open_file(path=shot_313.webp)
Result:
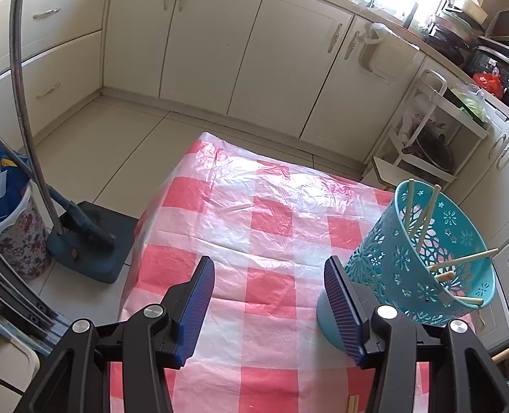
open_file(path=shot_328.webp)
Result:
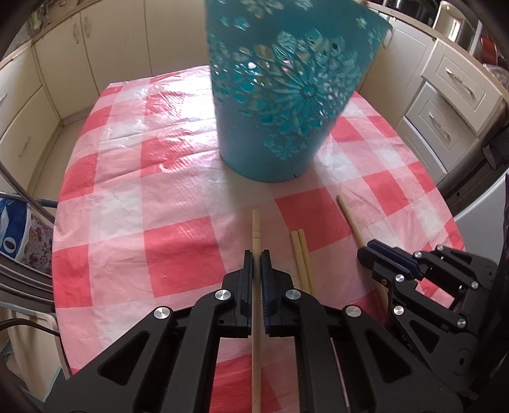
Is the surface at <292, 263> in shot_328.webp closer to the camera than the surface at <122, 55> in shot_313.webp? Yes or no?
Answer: yes
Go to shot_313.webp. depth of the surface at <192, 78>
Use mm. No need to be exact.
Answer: 1075 millimeters
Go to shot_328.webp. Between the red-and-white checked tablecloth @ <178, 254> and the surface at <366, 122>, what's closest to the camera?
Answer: the red-and-white checked tablecloth @ <178, 254>
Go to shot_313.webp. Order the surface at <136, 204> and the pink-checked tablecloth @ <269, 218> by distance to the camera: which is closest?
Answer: the pink-checked tablecloth @ <269, 218>
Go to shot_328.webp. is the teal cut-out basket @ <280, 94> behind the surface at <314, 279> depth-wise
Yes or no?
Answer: no
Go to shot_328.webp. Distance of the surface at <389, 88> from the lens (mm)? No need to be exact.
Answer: 650 millimeters
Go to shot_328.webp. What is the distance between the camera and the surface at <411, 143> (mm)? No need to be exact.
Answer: 630 millimeters
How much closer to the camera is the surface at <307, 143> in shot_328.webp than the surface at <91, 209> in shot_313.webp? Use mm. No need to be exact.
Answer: 577 millimeters
